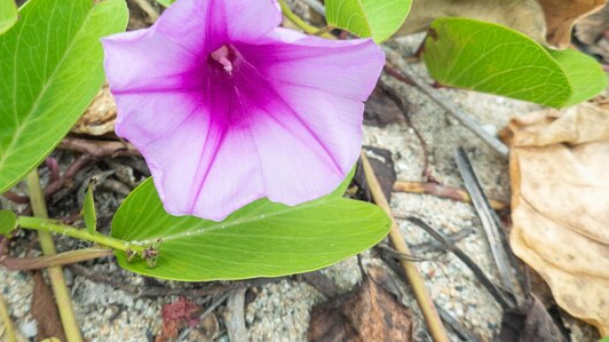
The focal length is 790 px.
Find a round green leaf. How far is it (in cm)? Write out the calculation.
Position in the image: (246, 237)
Edges: (116, 237), (388, 230)
Size in the image = sqrt((388 - 116)**2 + (237 - 230)**2) = 272 px
Actual size ~ 6.2 cm
Distance from the camera = focal length * actual size / size in the image = 790 * 6.2 / 272 = 18.0 cm
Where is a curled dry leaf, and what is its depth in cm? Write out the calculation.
Position in the image: (97, 114)
Edges: (86, 134), (110, 93)
Size in the image = sqrt((110 - 86)**2 + (134 - 93)**2) = 48 px
Actual size ~ 1.3 cm
Distance from the camera = focal length * actual size / size in the image = 790 * 1.3 / 48 = 21.4 cm
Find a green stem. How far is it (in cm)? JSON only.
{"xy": [31, 227], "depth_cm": 18.8}
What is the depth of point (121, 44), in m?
0.15
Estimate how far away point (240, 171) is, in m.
0.17
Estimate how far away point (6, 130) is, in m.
0.18
